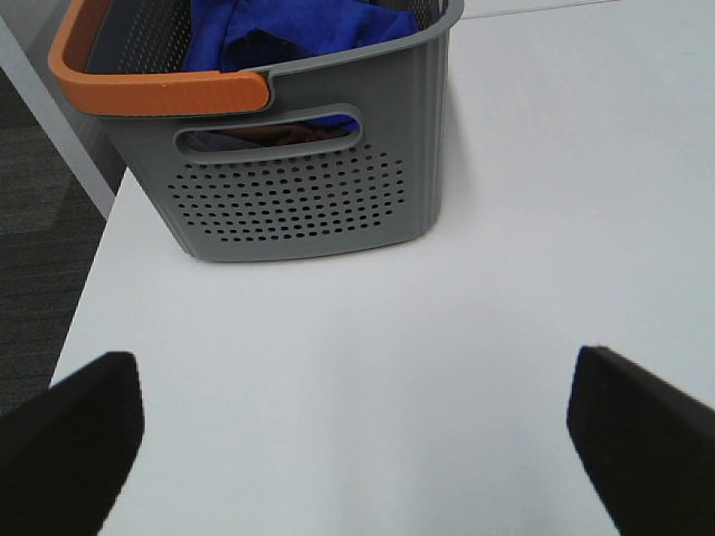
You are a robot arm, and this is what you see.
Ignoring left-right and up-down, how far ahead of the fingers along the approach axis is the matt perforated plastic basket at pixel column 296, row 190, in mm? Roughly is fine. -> 279
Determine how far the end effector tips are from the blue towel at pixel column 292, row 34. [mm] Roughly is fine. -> 413
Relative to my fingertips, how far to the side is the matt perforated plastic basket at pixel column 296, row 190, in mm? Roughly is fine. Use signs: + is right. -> -38
